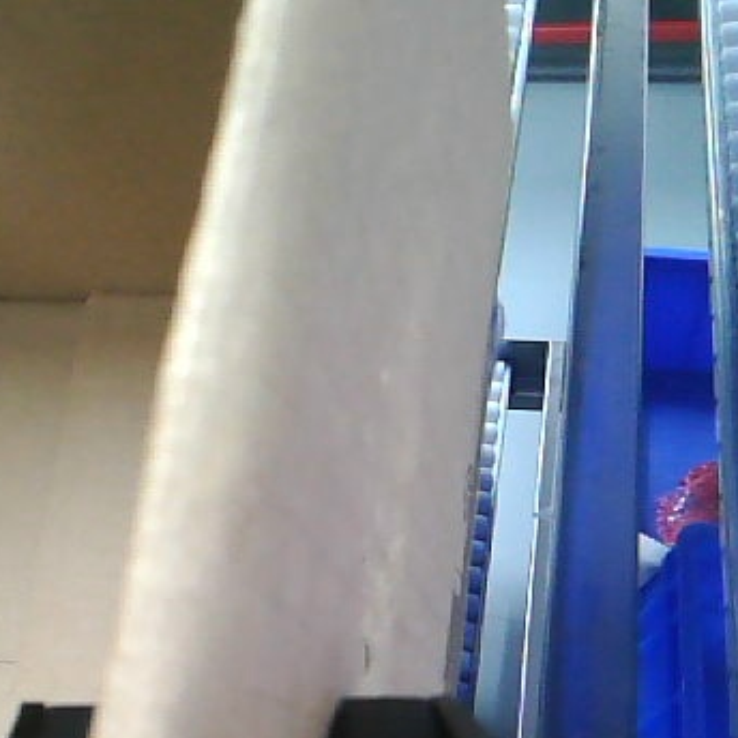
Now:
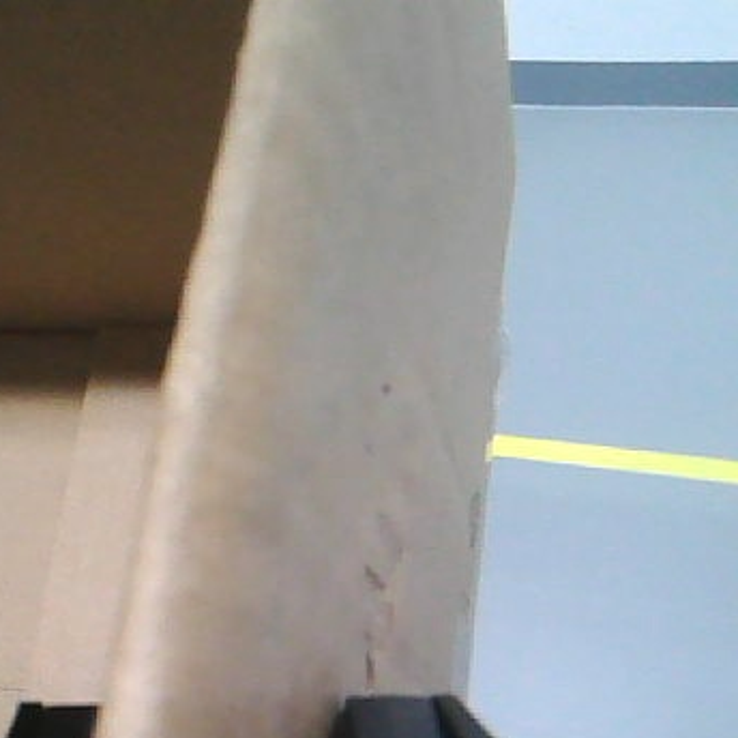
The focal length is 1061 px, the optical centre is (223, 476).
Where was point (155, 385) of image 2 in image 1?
[148, 363]
